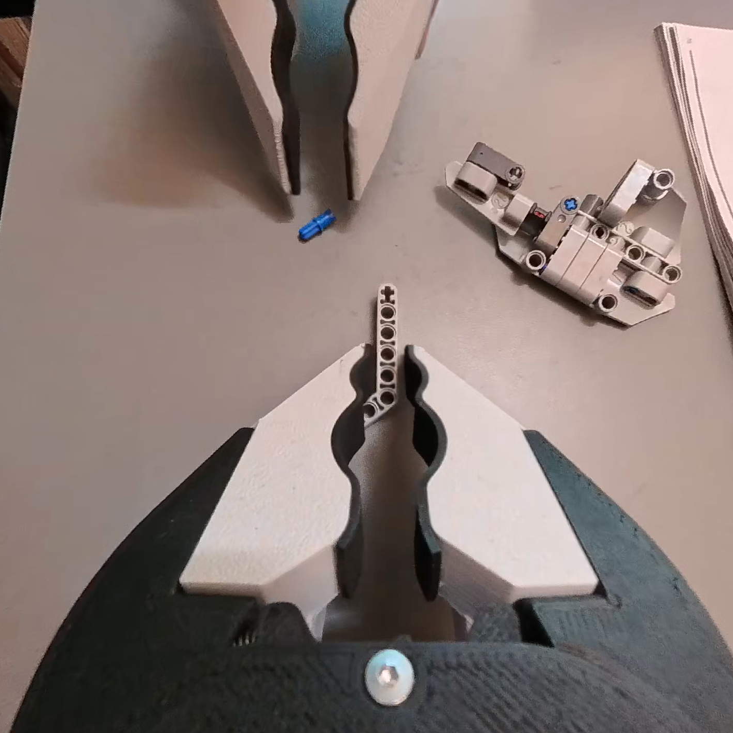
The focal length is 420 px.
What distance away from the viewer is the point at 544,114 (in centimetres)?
19.7

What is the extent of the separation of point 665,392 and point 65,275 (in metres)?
0.230

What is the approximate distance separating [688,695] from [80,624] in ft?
0.264

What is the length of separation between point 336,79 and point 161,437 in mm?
173

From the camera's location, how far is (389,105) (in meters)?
0.141

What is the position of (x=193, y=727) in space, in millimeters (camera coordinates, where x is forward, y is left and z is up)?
(45, 19, -39)

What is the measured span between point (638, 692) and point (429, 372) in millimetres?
79

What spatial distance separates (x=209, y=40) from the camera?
20.2 centimetres

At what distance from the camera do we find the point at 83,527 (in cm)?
13.5

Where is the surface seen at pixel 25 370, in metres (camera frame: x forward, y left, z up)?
(0.151, 0.116, -0.002)

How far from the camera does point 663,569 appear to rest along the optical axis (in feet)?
0.202

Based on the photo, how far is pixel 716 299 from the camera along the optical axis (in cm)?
16.8

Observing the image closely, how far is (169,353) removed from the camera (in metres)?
0.154

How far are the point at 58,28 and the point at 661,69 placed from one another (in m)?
0.283

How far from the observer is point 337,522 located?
7.2 centimetres

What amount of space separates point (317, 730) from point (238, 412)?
114 millimetres

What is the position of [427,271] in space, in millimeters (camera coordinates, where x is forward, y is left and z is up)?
(169, -25, 37)

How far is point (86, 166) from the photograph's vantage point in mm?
178
